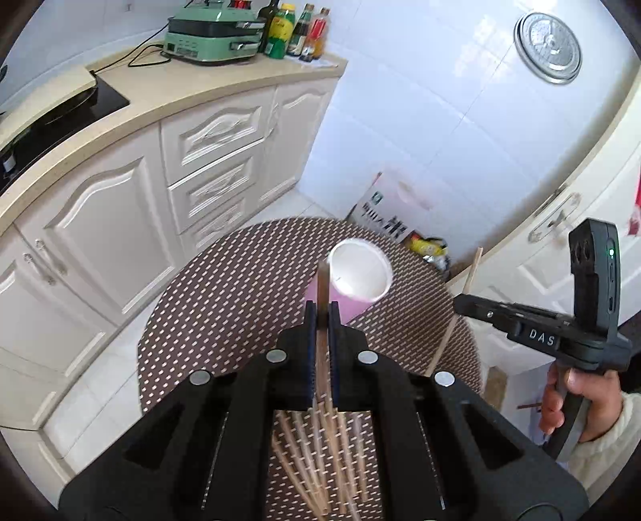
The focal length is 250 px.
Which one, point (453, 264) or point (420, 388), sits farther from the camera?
point (453, 264)

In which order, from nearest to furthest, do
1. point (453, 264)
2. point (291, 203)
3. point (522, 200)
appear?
point (522, 200), point (453, 264), point (291, 203)

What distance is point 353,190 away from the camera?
1.271 meters

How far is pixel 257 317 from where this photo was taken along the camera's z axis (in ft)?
1.055

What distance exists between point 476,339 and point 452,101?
119.2cm

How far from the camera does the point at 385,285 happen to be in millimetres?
290

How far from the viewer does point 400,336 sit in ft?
1.233

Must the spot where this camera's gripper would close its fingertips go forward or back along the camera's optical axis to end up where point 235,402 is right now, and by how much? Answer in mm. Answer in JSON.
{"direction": "back", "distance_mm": 75}

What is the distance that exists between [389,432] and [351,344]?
4.7 cm

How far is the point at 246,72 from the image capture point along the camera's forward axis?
1.856ft

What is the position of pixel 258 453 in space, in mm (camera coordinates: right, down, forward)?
(-15, 47, 41)

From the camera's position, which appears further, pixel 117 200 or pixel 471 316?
pixel 117 200

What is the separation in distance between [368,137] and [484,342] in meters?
1.254

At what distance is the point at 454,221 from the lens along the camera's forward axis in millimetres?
1047

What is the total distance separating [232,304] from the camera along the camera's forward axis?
0.320m

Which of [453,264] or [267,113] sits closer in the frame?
[267,113]

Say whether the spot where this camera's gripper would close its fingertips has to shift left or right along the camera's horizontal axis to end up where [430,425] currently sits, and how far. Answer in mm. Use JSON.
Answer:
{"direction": "right", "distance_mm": 34}

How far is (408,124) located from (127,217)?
105.1 centimetres

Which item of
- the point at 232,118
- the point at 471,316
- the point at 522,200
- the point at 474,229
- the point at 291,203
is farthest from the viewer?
the point at 291,203

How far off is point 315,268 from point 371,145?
0.866 metres

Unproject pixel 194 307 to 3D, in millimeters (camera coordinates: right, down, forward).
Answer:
(-173, 78, 297)

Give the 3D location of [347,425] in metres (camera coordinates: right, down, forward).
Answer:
(0.035, 0.238, 0.272)

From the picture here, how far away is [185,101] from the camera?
41.9 centimetres

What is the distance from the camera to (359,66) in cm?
83.1

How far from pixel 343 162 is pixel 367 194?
254mm

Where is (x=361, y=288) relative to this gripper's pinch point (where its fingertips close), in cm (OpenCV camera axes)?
(4.8, 1.3, 16.5)

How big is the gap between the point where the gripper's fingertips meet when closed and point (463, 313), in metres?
0.144
